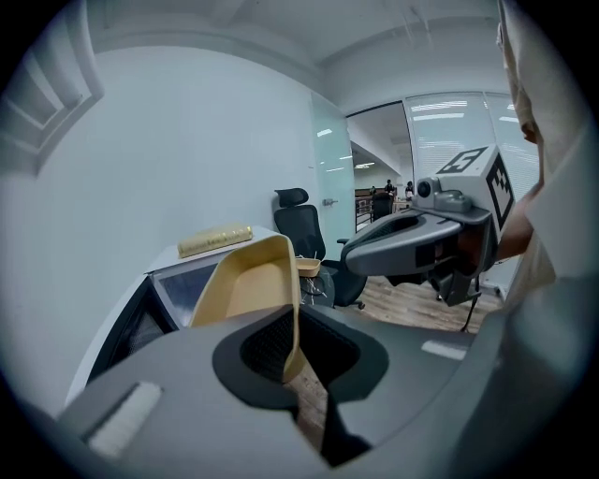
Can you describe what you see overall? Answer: Your gripper is holding a yellowish container by its edge, near a white appliance-like box with a dark front and a gold-coloured packet on top. Another gripper, with a camera and black-and-white markers, is on the right beside a person's arm. Behind them are a black office chair, a wooden-looking floor and a glass door, with a larger room beyond.
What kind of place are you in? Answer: An office-like room
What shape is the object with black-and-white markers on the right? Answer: Roughly a cube
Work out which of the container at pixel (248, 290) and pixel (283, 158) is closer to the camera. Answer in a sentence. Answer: Comparing the container at pixel (248, 290) and pixel (283, 158), the smaller distance from the camera belongs to the container at pixel (248, 290).
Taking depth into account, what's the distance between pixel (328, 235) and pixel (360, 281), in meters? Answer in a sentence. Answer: Measured point to point, pixel (328, 235) and pixel (360, 281) are 0.84 metres apart.
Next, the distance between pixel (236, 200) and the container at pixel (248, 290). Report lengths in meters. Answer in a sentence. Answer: The actual distance between pixel (236, 200) and the container at pixel (248, 290) is close to 0.95 metres.
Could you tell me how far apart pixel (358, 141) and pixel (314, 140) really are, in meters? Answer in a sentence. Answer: Measured point to point, pixel (358, 141) and pixel (314, 140) are 2.14 metres apart.
